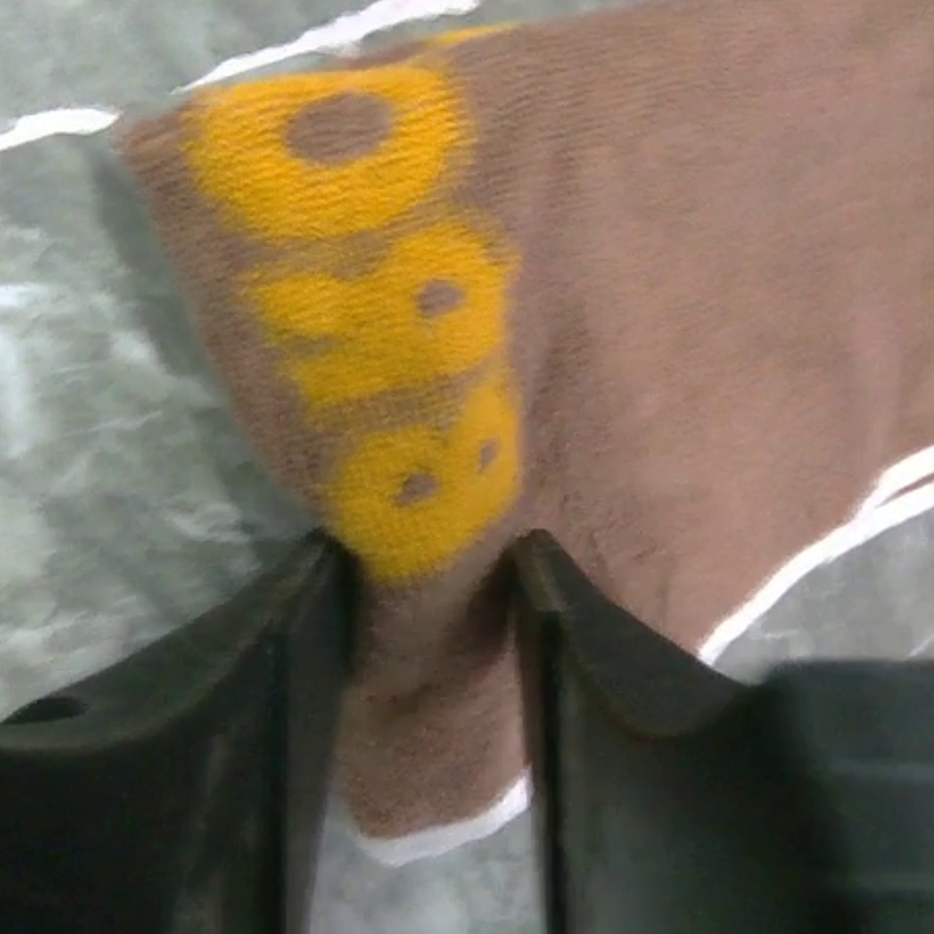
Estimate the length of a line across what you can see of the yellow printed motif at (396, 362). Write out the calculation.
Actual size ≈ 7.1 cm
Opposite edges: (329, 72), (444, 565)
Size in pixels = √((444 − 329)² + (565 − 72)²) = 506 px
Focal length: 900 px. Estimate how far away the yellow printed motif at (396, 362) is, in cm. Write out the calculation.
Depth = focal length × actual size / size in pixels = 900 × 7.1 / 506 = 12.6 cm
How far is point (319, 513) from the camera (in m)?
0.130
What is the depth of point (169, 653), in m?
0.091
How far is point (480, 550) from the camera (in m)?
0.137
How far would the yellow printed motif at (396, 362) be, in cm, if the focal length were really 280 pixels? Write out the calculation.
Depth = focal length × actual size / size in pixels = 280 × 7.1 / 506 = 3.9 cm
